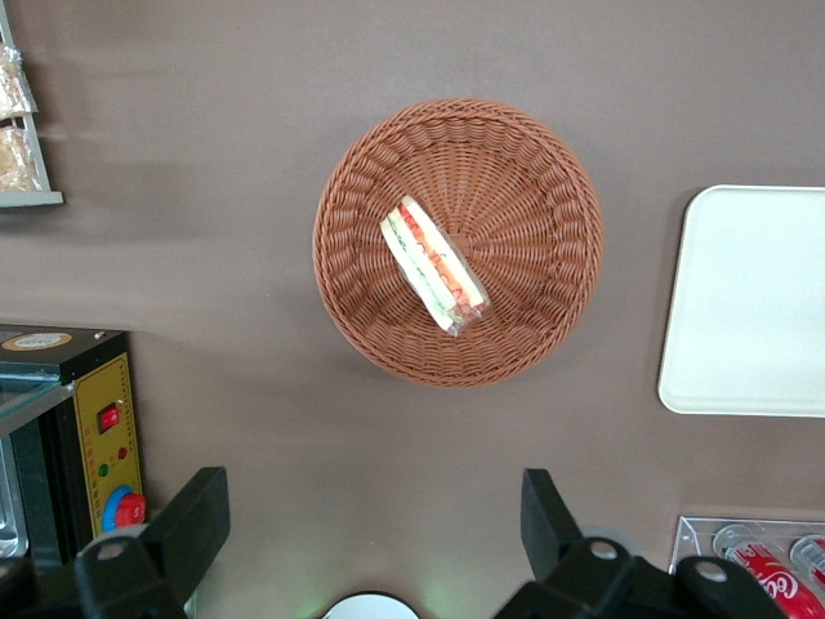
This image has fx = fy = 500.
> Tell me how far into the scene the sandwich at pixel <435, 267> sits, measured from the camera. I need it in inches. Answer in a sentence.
In this image, the depth of the sandwich at pixel <435, 267> is roughly 18.6 in.
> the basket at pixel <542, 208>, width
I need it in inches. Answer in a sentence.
For the basket at pixel <542, 208>, the width is 11.4 in.
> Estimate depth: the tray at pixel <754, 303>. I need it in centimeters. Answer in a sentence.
The distance between the lens and the tray at pixel <754, 303> is 56.4 cm.
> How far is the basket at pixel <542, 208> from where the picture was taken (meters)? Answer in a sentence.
The camera is separated from the basket at pixel <542, 208> by 0.532 m.
